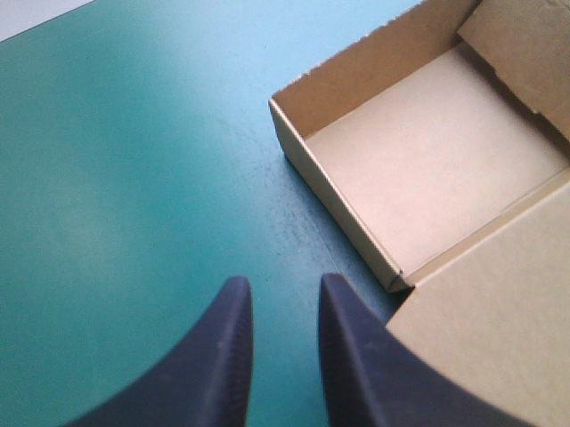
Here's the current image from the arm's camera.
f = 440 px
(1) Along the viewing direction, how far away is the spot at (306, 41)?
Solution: 52 centimeters
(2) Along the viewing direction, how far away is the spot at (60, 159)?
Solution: 51 centimeters
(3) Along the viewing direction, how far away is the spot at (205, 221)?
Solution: 46 centimeters
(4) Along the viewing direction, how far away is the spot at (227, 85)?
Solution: 51 centimeters
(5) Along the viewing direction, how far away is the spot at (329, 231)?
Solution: 44 centimeters
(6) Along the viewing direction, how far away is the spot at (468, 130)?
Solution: 45 centimeters
